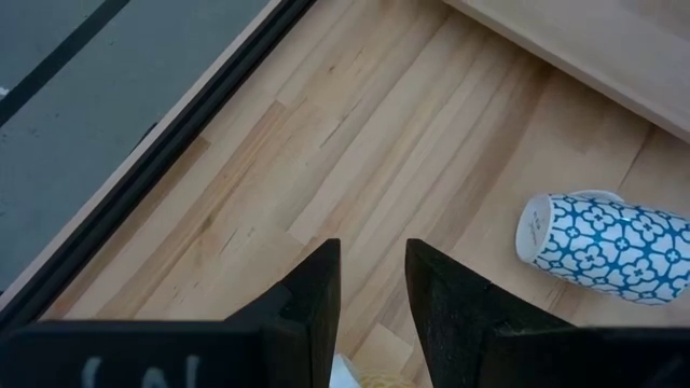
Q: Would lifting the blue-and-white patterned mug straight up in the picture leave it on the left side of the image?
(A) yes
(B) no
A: B
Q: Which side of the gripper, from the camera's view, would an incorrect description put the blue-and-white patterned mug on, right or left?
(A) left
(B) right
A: A
